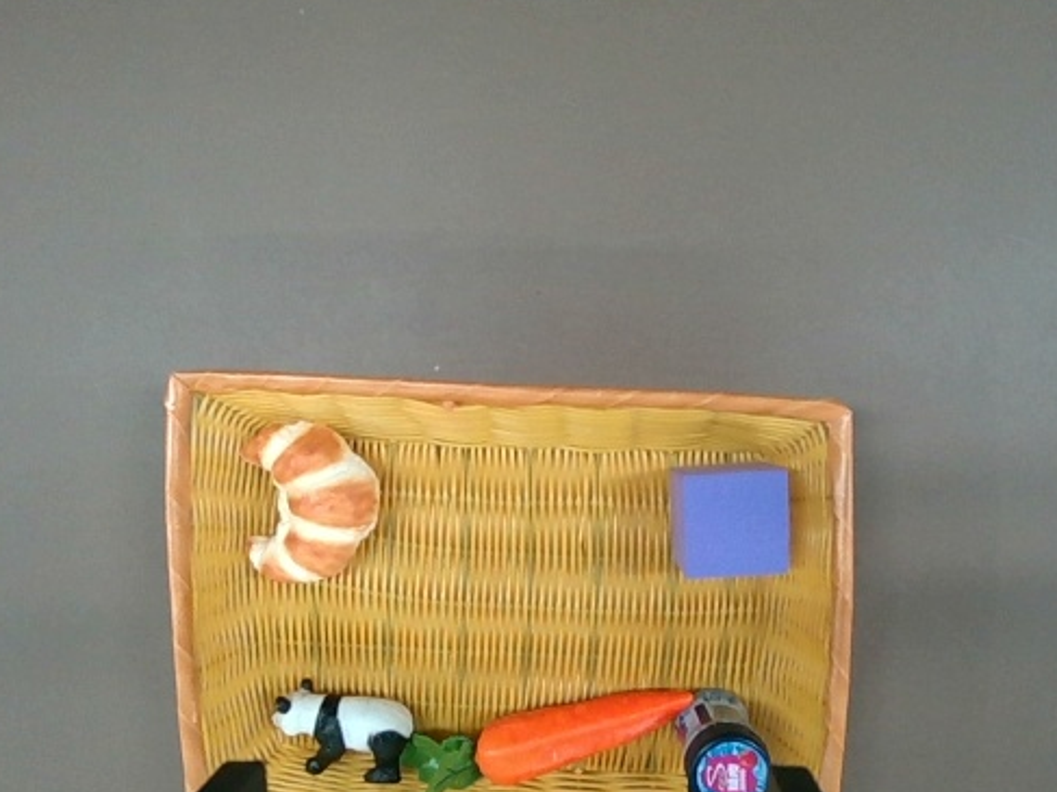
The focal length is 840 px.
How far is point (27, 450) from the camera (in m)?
0.547
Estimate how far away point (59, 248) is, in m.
0.533
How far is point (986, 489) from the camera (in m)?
0.546
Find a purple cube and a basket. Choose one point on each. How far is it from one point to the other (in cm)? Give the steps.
Purple cube: at (732, 521), depth ≈ 47.8 cm
Basket: at (515, 584), depth ≈ 54.7 cm
Gap across the image ≈ 13.5 cm
Depth gap = 54.7 - 47.8 = 6.9 cm
Straight-line distance = sqrt(gap across the image^2 + depth gap^2) = sqrt(13.5^2 + 6.9^2) = 15.2 cm
